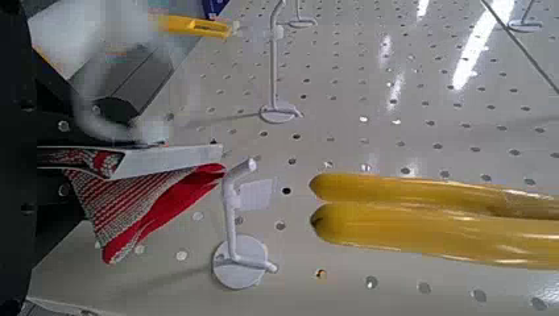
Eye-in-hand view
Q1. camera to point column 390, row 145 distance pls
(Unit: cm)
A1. Point column 390, row 145 lies at roughly 23.4 cm from the camera.

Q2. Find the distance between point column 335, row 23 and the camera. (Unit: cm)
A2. Point column 335, row 23 is at a depth of 39.8 cm.

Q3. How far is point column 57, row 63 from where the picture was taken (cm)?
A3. The z-distance from the camera to point column 57, row 63 is 20.8 cm.

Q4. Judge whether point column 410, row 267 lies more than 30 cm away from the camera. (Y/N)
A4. N

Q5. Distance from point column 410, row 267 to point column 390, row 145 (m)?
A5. The actual distance between point column 390, row 145 and point column 410, row 267 is close to 0.102 m.

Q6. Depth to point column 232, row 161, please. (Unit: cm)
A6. Relative to the camera, point column 232, row 161 sits at a depth of 23.1 cm.

